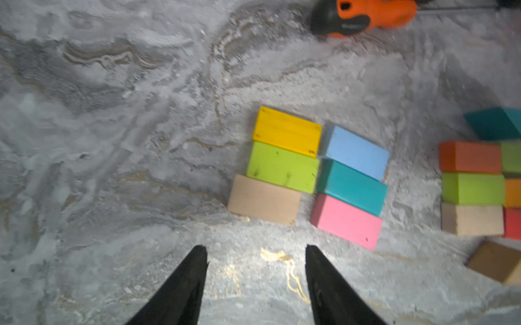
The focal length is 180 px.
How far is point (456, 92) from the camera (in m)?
0.21
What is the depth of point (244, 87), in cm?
17.1
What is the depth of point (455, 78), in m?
0.21
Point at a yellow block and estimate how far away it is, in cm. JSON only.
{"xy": [286, 130], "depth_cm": 16.0}
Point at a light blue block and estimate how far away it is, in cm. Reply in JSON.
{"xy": [356, 152], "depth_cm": 16.9}
